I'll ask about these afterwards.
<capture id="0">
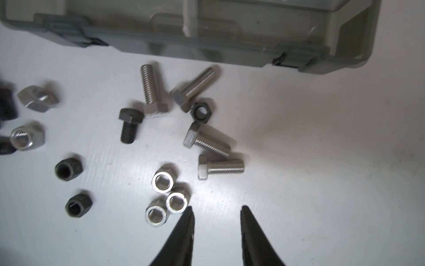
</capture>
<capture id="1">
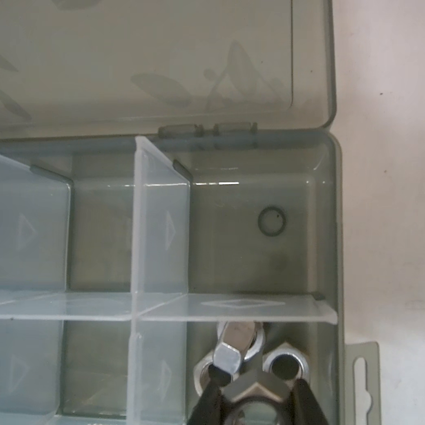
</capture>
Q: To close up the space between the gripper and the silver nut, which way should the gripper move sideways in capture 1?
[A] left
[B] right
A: B
